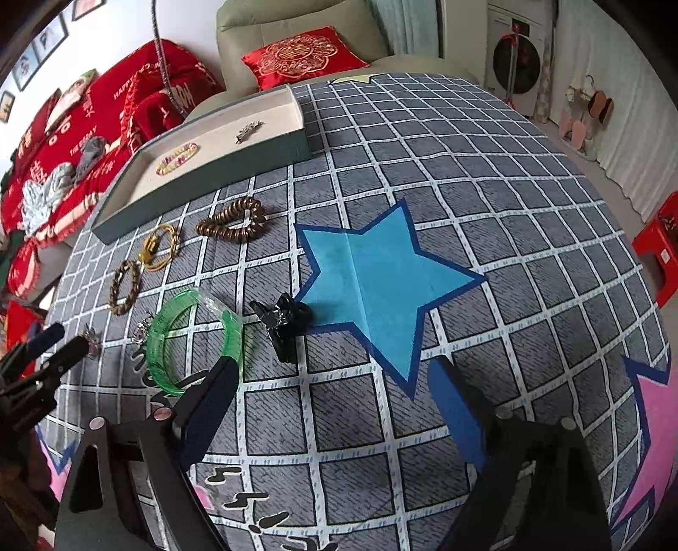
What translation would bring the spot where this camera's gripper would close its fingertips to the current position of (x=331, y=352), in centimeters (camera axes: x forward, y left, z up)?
(1.1, 0.1, 0.2)

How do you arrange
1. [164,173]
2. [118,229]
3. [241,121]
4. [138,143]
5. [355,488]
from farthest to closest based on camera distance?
[138,143]
[241,121]
[164,173]
[118,229]
[355,488]

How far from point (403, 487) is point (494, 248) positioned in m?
0.159

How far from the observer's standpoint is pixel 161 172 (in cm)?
28.6

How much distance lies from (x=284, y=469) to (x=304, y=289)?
0.351 feet

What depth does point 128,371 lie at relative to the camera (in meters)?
0.152

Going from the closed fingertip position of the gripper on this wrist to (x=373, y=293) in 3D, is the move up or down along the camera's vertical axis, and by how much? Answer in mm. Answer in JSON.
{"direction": "up", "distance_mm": 34}

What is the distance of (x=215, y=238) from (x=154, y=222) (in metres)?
0.116

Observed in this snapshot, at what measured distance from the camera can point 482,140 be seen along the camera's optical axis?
22.3 centimetres

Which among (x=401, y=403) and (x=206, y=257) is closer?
(x=401, y=403)

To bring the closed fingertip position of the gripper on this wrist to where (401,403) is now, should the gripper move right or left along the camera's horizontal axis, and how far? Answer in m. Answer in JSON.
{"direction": "right", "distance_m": 0.034}

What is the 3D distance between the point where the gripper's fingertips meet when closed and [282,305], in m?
0.041

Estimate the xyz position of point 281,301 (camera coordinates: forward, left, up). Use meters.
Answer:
(0.141, 0.028, -0.007)

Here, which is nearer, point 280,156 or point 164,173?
point 280,156

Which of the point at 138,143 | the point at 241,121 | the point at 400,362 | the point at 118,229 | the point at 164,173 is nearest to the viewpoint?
the point at 400,362

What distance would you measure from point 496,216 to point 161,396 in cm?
27.9

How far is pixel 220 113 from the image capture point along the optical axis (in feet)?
1.060

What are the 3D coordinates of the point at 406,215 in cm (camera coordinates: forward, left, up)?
(18.0, -5.5, 5.4)

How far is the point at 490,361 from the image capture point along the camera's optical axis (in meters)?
0.122

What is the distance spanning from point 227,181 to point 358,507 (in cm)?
28.3

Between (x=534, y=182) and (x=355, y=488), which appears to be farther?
(x=534, y=182)

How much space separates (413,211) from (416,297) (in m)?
0.071

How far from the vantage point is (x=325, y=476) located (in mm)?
106

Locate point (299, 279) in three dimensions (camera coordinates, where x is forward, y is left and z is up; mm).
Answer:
(167, 21, 6)

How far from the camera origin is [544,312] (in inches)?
4.99

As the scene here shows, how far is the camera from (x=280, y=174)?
0.756ft

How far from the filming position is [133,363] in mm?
155
